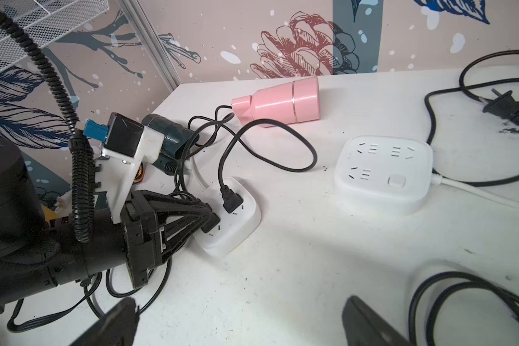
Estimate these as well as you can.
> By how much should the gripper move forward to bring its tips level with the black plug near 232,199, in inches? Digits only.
7.7
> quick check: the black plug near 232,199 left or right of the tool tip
left
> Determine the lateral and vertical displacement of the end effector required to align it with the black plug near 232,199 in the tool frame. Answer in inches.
left 0.5, then down 2.4
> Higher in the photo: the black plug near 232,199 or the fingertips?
the black plug near 232,199
